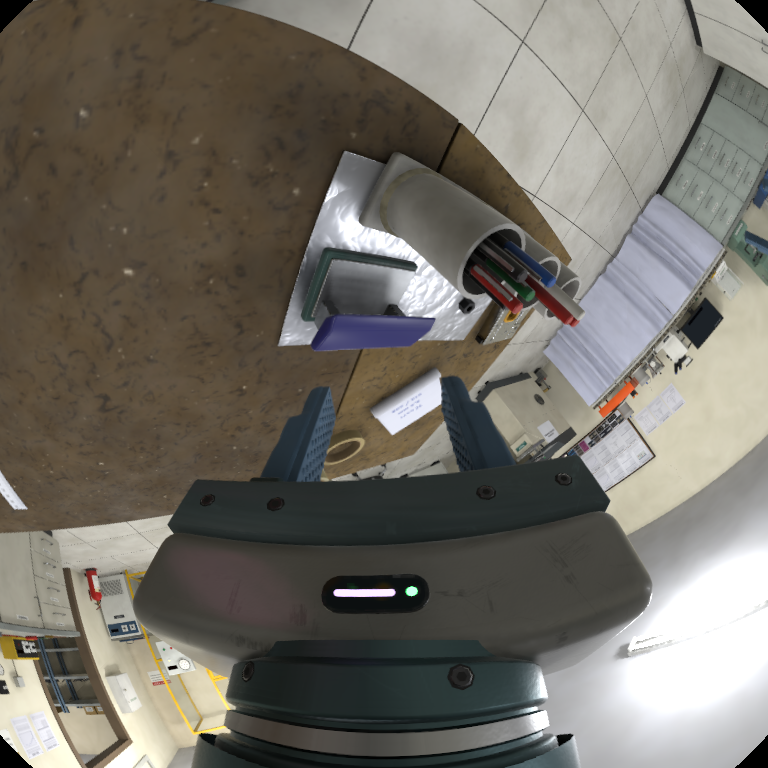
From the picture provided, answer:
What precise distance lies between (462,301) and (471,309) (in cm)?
1.8

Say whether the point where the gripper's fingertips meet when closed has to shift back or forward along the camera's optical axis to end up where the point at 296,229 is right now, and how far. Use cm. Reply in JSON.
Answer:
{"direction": "forward", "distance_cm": 6.7}

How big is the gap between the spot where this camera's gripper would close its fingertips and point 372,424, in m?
0.444

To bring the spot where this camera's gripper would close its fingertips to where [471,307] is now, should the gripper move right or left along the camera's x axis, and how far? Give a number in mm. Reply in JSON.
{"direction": "right", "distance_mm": 122}

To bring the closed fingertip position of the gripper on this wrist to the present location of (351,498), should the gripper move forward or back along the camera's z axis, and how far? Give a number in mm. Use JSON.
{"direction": "back", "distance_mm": 93}

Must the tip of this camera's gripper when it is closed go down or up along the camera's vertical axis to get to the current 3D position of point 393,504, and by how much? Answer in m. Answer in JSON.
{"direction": "down", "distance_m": 0.020}

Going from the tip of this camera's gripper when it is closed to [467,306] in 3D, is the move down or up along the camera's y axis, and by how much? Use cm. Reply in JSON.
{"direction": "up", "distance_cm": 11.4}

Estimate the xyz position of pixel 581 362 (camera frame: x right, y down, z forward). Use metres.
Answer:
(2.079, -0.226, 2.847)

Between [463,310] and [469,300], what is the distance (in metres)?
0.017

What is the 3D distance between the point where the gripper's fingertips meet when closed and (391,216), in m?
0.159

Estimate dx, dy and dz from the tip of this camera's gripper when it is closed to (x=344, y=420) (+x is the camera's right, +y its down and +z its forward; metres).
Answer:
(-0.069, 0.055, 0.368)

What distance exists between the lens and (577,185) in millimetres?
1377

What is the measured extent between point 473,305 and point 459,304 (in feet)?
0.066

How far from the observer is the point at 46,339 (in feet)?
0.504

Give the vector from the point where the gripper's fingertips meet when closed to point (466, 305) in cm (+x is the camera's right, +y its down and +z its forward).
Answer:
(11.2, -11.6, 24.9)

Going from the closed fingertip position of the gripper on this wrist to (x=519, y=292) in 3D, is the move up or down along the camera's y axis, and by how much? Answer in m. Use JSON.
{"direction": "up", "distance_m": 0.066}

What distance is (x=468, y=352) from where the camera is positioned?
0.568m

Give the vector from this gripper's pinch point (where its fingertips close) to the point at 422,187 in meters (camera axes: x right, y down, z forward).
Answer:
(0.028, -0.157, 0.042)

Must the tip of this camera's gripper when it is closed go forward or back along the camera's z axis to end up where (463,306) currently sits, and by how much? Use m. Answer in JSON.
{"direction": "forward", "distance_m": 0.252}

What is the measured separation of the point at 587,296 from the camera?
2624mm
